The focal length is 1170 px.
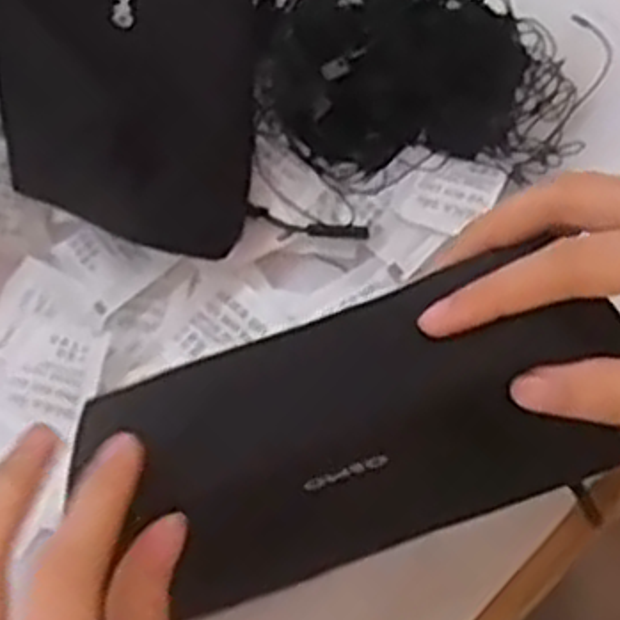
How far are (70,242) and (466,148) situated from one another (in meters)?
0.155

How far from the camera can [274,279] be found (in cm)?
44.7

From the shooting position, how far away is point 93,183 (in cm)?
41.8

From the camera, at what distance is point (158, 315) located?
44.3 cm

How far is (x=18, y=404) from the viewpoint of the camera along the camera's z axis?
43.9cm

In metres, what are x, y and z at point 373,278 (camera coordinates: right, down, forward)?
(0.024, -0.012, 0.441)

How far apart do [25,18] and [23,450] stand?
0.164 meters

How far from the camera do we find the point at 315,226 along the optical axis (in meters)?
0.443

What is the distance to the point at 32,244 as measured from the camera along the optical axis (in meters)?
0.451

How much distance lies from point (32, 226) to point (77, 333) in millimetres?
46

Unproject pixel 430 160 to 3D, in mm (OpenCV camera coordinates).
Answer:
(46, -57, 441)

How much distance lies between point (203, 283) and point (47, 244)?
6.1 centimetres

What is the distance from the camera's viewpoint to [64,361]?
1.423 ft

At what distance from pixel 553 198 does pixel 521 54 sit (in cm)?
11.9

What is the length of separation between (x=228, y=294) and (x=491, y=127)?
0.389 ft

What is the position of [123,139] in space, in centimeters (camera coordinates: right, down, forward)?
(-6.6, -6.1, 42.1)

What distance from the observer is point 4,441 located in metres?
0.438

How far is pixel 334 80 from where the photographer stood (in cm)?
44.1
